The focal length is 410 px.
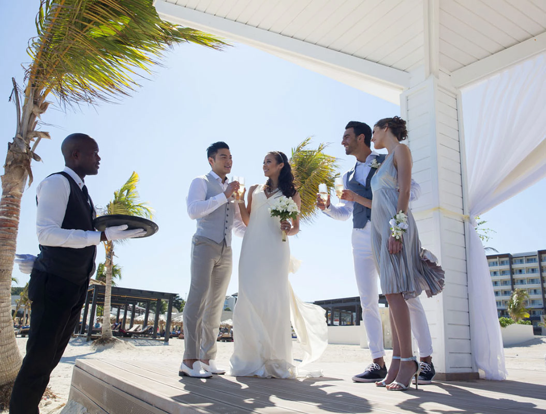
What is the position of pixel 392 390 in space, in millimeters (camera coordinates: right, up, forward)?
(703, -1075, 2432)

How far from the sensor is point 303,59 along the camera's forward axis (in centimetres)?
516

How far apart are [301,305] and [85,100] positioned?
136 inches

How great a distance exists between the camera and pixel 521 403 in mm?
2139

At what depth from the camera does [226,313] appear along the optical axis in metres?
42.2

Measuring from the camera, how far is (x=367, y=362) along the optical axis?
788 cm

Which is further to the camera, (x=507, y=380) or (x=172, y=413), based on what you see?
(x=507, y=380)

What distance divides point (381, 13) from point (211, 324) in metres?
3.55

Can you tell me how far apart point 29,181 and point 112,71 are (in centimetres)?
161

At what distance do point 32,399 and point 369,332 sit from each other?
2.43 meters

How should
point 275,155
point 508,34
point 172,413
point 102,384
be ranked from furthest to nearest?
1. point 508,34
2. point 275,155
3. point 102,384
4. point 172,413

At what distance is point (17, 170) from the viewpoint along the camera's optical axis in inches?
184

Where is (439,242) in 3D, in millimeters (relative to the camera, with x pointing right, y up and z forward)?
(1643, -348, 4086)

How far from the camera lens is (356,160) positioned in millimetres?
3697

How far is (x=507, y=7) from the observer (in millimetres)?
4070

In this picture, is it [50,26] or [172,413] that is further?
[50,26]

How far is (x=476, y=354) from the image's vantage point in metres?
4.00

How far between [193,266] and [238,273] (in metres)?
0.46

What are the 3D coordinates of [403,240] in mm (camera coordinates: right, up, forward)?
(842, -218, 2678)

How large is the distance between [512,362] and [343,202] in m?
9.19

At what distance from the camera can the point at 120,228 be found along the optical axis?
89.0 inches

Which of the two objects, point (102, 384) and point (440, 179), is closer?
point (102, 384)

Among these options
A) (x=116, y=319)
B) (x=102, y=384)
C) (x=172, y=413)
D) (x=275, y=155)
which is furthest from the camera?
(x=116, y=319)
